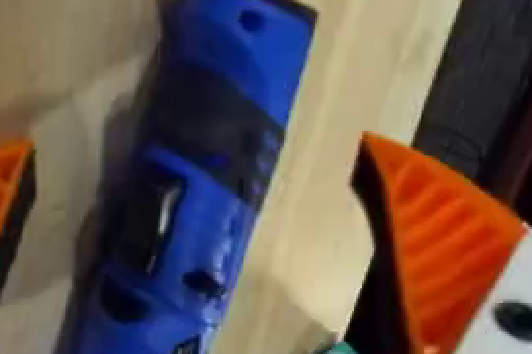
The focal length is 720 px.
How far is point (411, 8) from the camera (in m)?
0.297
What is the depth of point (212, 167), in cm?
20.7
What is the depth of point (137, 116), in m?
0.221
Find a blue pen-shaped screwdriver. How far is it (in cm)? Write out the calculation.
Pixel: (188, 210)
Endpoints: (128, 179), (257, 217)
Span in pixels = √((257 - 128)² + (217 - 179)²) = 134 px
True span ≈ 4.0 cm
Depth = focal length · true span / span in pixels = 720 · 4.0 / 134 = 21.5 cm
